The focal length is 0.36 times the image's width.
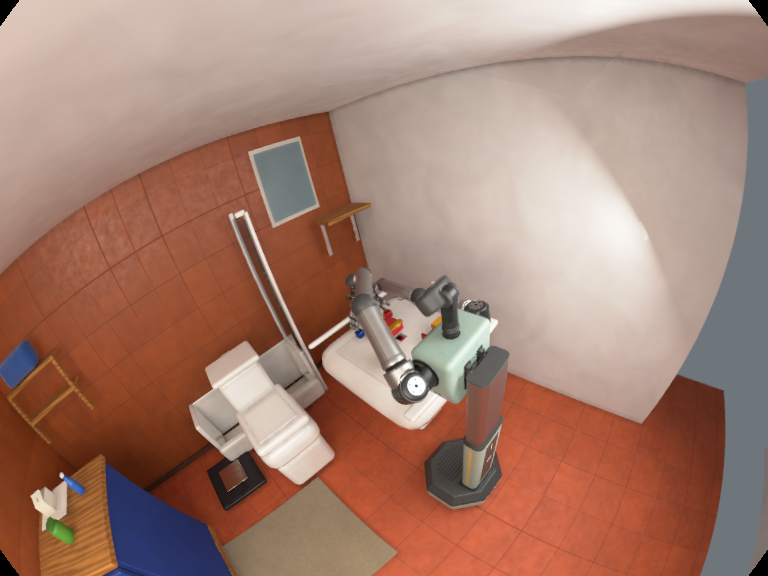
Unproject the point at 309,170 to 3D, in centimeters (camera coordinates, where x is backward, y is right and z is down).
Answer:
(-244.7, -71.0, -112.0)

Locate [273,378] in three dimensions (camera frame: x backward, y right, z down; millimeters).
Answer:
(-2702, -1170, 958)

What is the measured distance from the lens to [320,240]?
9.017 feet

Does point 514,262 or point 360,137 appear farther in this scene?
point 360,137

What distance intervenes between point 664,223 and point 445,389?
1512mm

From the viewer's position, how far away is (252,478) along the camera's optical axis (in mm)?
1901

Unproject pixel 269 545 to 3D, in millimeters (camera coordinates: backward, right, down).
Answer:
(-1375, -883, 1985)

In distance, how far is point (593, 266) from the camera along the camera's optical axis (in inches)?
56.56

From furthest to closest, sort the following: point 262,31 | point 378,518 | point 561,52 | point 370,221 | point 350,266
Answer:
point 350,266, point 370,221, point 378,518, point 561,52, point 262,31

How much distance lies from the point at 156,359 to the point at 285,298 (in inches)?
54.68

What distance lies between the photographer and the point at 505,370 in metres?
0.965

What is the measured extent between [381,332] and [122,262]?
206.8 cm

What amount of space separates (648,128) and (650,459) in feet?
7.776

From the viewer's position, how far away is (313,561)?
1.272m

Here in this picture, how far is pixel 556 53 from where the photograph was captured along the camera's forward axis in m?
0.873

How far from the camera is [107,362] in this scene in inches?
56.89

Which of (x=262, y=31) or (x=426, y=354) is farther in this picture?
(x=426, y=354)

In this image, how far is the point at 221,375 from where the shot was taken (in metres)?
1.734

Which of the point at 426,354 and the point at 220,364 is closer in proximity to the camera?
the point at 426,354

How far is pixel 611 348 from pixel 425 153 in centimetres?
203.3

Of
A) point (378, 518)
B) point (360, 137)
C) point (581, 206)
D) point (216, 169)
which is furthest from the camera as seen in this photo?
point (360, 137)

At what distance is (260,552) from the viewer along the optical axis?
51.72 inches

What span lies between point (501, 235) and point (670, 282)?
4.076ft
